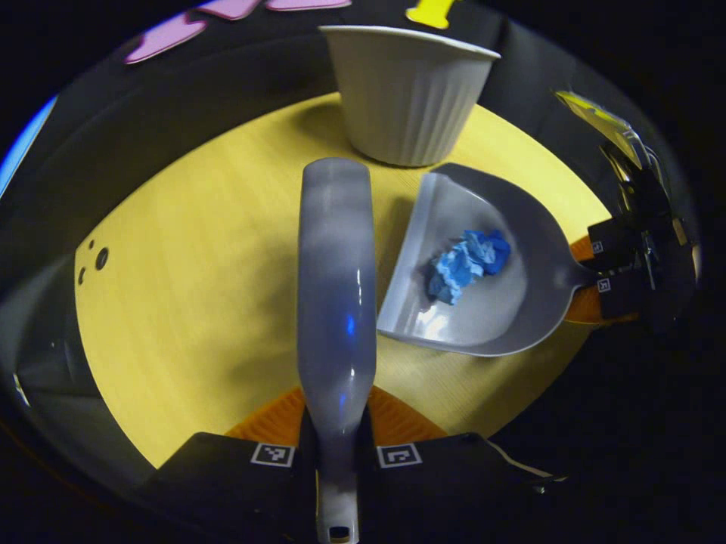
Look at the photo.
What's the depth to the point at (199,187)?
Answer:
I'd say 27 cm.
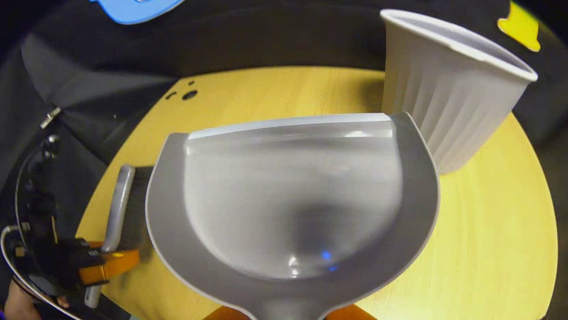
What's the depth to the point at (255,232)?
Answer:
I'd say 14 cm.
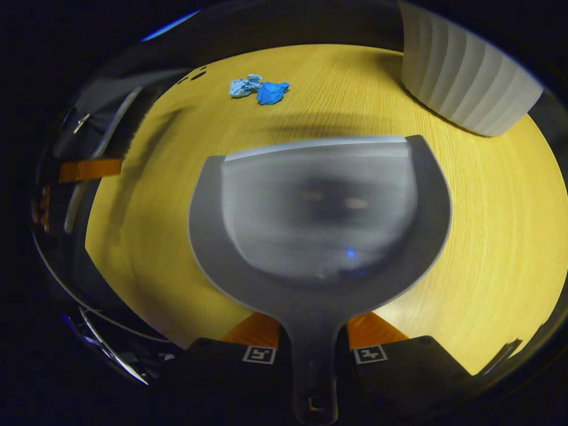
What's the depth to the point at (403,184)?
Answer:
I'd say 13 cm.
